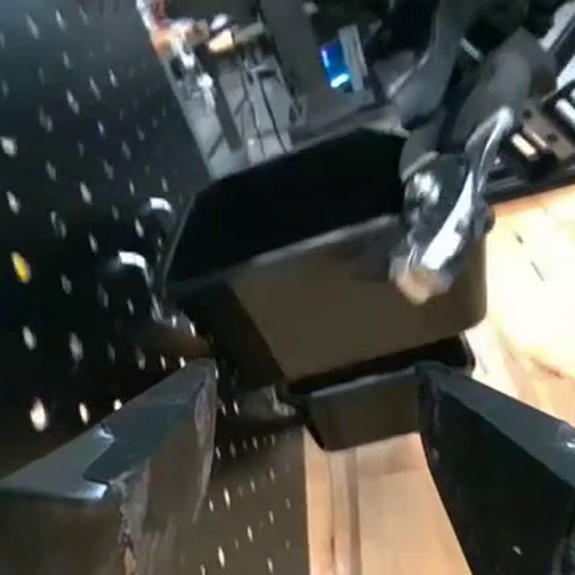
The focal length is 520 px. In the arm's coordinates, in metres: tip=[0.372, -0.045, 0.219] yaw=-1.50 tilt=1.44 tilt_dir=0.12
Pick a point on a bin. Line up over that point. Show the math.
Bin: pixel (320, 254)
Spot straight below the gripper: below the image
Error right in the image ≈ 0.003 m
Error up in the image ≈ 0.058 m
Image right, in the arm's axes = (cos(yaw), sin(yaw)) = (cos(-1.50), sin(-1.50)) = (0.071, -0.997)
Image up, in the arm's axes = (-sin(yaw), cos(yaw)) = (0.997, 0.071)
Move = error right × image right + error up × image up = 0.003 × (0.071, -0.997) + 0.058 × (0.997, 0.071) = (0.058, 0.001) m
New position = tip + move = (0.372, -0.045) + (0.058, 0.001) = (0.430, -0.044) m
Distance to move = √(0.058² + 0.001²) = 0.058 m
Lined up already (within 0.02 m)? 0.058 ≥ 0.02, so no
